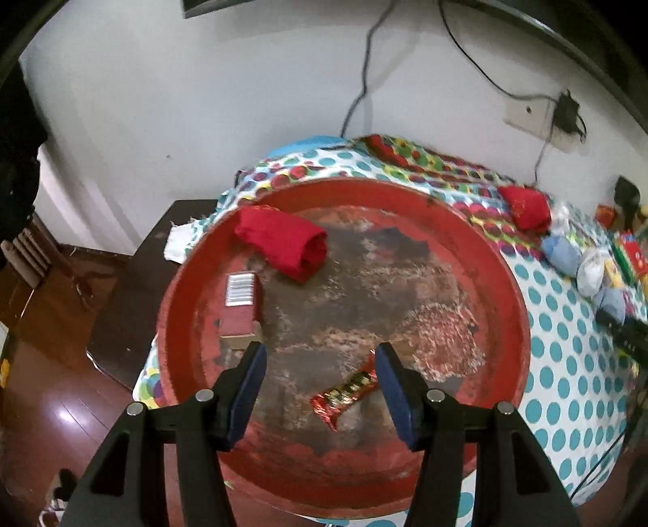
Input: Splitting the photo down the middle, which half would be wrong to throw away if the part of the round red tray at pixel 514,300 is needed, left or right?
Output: right
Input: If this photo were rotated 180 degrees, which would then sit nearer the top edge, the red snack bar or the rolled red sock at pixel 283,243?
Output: the red snack bar
